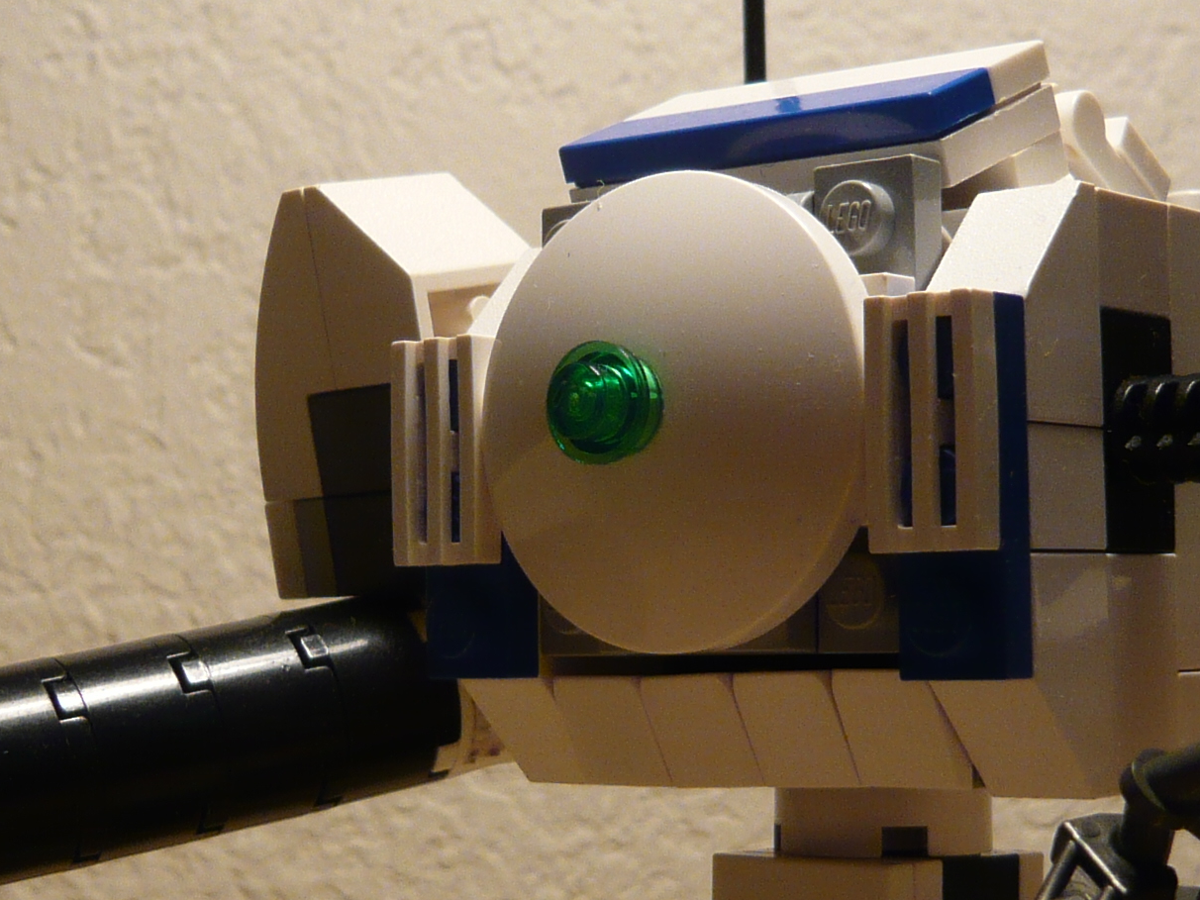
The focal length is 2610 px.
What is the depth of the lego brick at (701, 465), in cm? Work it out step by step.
Edge pixels: (674, 170), (674, 652)
Real size: about 3.1 cm
Size in the image = 652 - 170 = 482 px
Distance = focal length * real size / size in the image = 2610 * 3.1 / 482 = 16.8 cm
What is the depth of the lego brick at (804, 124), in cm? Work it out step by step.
Edge pixels: (559, 155), (1042, 81)
Real size: about 3.5 cm
Size in the image = sqrt((1042 - 559)^2 + (155 - 81)^2) = 489 px
Distance = focal length * real size / size in the image = 2610 * 3.5 / 489 = 18.7 cm
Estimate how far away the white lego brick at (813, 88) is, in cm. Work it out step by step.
Edge pixels: (626, 119), (1046, 57)
Real size: about 3.1 cm
Size in the image = sqrt((1046 - 626)^2 + (119 - 57)^2) = 425 px
Distance = focal length * real size / size in the image = 2610 * 3.1 / 425 = 19.0 cm
